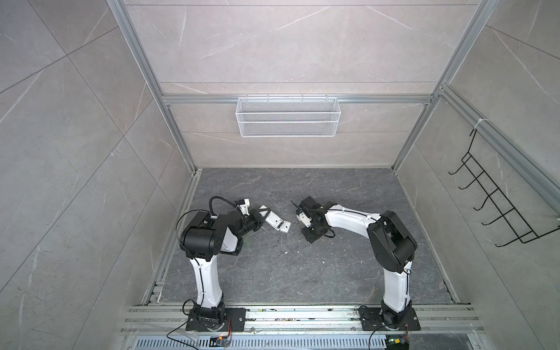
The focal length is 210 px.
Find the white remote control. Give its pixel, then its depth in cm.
(273, 219), 94.1 cm
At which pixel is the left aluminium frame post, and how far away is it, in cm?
(123, 16), 70.1 cm
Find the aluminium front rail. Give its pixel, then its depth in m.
(261, 319), 0.766 m
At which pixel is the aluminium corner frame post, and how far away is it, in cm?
(460, 47), 78.5 cm
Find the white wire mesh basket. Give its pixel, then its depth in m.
(255, 120), 0.900 m
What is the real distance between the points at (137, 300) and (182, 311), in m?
0.216
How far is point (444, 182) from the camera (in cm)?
92.6
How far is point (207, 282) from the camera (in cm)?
59.5
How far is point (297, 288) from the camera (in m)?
0.822
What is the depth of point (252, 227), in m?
0.886
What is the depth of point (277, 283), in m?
0.833
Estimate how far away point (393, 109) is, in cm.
99.6
